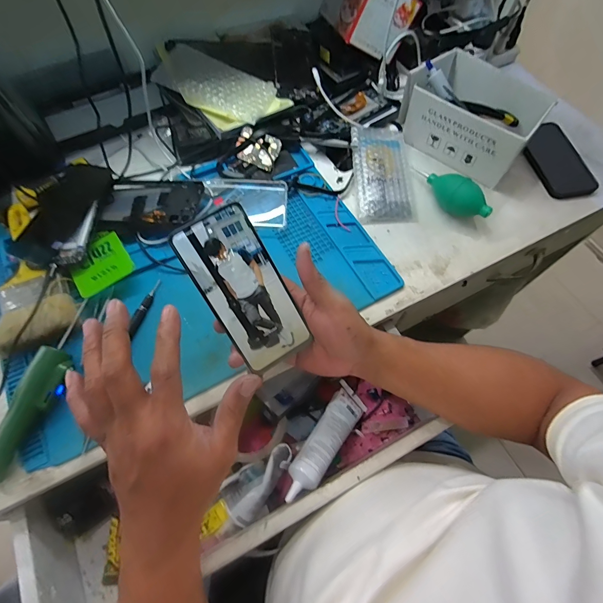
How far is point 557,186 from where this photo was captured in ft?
1.747

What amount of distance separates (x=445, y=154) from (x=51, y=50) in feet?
2.071

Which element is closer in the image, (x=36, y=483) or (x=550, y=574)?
(x=550, y=574)

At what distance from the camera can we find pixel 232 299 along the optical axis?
0.335 meters

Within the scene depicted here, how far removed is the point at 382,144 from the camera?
1.808ft

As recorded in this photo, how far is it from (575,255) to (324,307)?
4.853 ft

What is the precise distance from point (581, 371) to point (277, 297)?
133.4cm

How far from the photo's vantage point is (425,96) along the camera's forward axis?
1.656 ft

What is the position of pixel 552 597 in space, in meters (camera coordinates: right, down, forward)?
(0.142, 0.167, 0.190)

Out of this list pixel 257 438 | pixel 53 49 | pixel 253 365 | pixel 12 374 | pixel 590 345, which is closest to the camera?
pixel 253 365

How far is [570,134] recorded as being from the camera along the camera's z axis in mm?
581

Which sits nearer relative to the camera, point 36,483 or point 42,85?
point 36,483

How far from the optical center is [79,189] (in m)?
0.531

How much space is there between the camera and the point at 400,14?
0.569 meters

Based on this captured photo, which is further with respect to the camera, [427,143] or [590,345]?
[590,345]

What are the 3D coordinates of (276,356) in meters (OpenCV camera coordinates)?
(-0.026, 0.057, 0.355)

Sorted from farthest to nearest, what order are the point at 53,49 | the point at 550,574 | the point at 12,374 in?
the point at 53,49
the point at 12,374
the point at 550,574

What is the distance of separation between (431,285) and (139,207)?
1.366 feet

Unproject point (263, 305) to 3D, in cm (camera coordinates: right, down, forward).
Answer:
(-3.8, 0.4, 34.3)

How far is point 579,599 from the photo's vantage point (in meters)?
0.180

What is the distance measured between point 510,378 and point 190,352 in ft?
1.180

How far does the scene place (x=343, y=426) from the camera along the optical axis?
1.444 ft

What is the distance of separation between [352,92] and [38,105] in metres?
0.514
